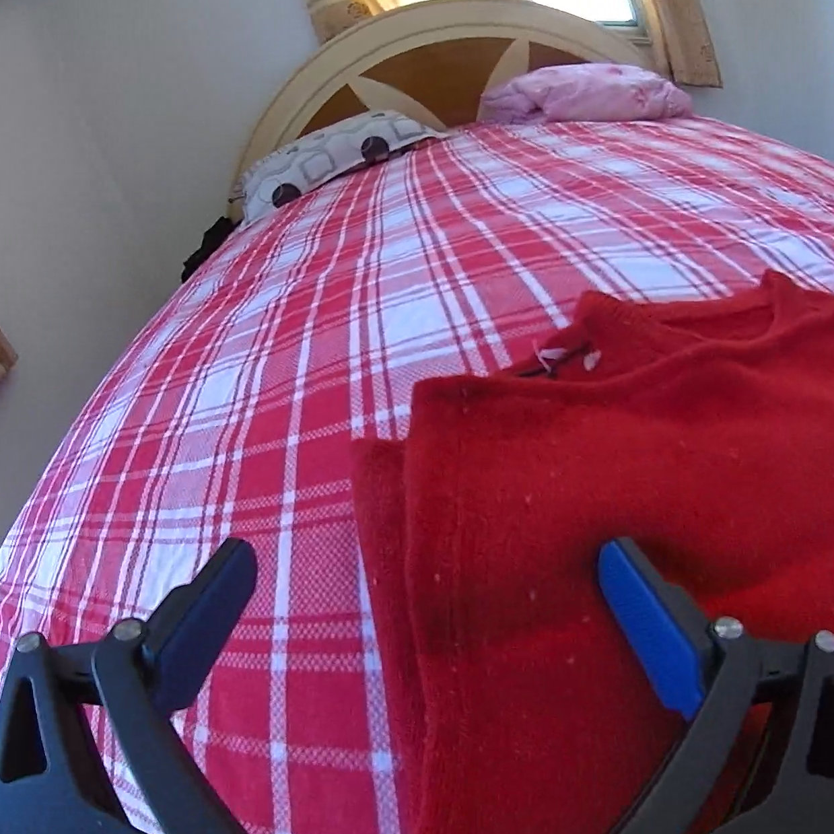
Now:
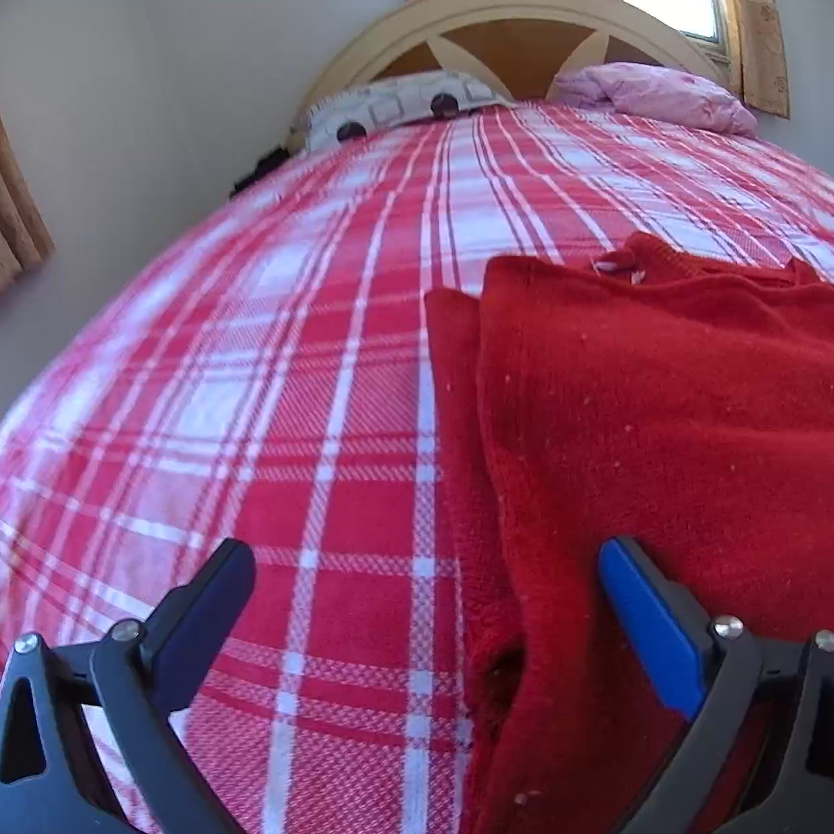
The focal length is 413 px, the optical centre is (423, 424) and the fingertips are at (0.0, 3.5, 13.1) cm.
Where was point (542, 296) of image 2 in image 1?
[477, 432]
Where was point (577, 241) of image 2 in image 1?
[519, 315]
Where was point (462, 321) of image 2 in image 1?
[386, 489]
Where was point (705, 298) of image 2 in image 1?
[676, 385]
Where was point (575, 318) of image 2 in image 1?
[519, 459]
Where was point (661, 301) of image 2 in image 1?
[623, 399]
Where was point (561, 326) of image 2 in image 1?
[501, 479]
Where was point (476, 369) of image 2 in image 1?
[403, 561]
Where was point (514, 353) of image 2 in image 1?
[445, 540]
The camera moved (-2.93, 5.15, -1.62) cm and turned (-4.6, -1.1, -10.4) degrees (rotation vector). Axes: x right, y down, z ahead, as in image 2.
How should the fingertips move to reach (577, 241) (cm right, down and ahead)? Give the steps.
Match in image 1: (519, 315)
Lens distortion: too large to triangulate
Estimated depth ≈ 24.6 cm
Right of the camera ≈ 10.4 cm
Down from the camera ≈ -12.4 cm
Offset = (right, down, depth) - fingertips = (10.4, -12.4, 24.6) - (0.0, 3.5, 13.1) = (10.4, -15.9, 11.5) cm
Between the fingers? no
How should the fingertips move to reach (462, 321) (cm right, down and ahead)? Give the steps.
Match in image 1: (386, 489)
Lens distortion: small
With the camera's turn undone = (386, 489) rotated by (4.6, 1.1, 10.4) degrees = (386, 449)
Disparity in y = 449 - 321 = 128 px
Pixels from centre = 449 - 424 = 25 px
Depth = (focal length * move down - pixels from centre * move ahead) / disparity = (413 * 5.15 - 25 * (-1.62)) / 128 = (2126.95 - (-40.5)) / 128 = 2167.45 / 128 = 16.9 cm
Right of the camera ≈ 1.7 cm
Down from the camera ≈ -4.4 cm
Offset = (right, down, depth) - fingertips = (1.7, -4.4, 16.9) - (0.0, 3.5, 13.1) = (1.7, -7.9, 3.8) cm
Between the fingers? no
